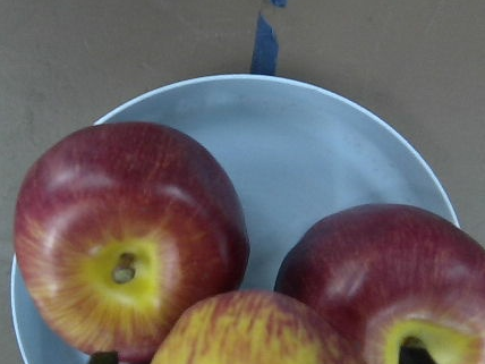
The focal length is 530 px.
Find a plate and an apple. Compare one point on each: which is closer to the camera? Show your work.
Plate: at (304, 154), depth ≈ 21.1 cm
Apple: at (130, 222), depth ≈ 15.1 cm
Depths: 15.1 < 21.1
Closer: apple
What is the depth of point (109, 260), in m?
0.154
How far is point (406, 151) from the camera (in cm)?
19.9
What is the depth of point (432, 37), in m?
0.209
